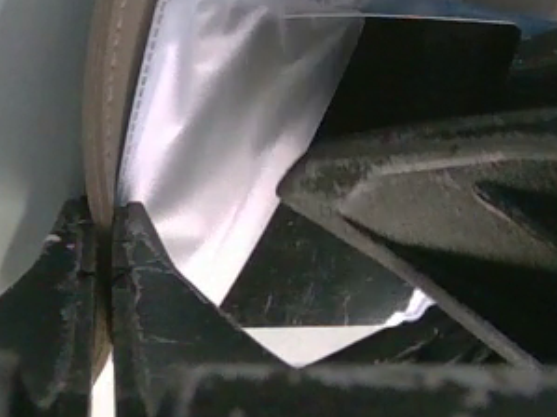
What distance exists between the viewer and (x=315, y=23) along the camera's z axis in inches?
6.10

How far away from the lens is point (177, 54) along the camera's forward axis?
13.6cm

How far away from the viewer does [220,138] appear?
15.7cm

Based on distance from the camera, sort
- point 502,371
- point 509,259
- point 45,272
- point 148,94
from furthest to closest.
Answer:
point 509,259, point 148,94, point 45,272, point 502,371

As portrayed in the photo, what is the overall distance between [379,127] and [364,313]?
0.285 ft

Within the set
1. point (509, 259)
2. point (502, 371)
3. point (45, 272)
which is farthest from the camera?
point (509, 259)

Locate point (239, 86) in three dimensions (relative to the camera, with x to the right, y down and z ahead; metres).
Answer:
(-0.008, -0.023, 0.152)

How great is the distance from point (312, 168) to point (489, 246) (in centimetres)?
3.6

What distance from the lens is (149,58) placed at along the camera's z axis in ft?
0.428

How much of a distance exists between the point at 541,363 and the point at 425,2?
0.076 metres

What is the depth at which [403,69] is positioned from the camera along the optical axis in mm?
172

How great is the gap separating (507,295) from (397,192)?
0.097ft

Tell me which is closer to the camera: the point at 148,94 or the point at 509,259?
the point at 148,94

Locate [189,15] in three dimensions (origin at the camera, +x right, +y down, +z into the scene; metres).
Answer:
(-0.015, -0.032, 0.132)

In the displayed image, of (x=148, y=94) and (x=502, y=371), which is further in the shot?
(x=148, y=94)

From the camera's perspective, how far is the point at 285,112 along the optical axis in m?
0.166

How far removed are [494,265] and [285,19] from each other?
6.2 centimetres

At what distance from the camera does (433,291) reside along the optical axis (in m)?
0.171

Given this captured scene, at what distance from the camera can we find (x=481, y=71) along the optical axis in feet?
0.576

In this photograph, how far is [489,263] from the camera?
167 millimetres

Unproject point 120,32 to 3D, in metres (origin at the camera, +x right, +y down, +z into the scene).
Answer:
(-0.025, -0.028, 0.123)
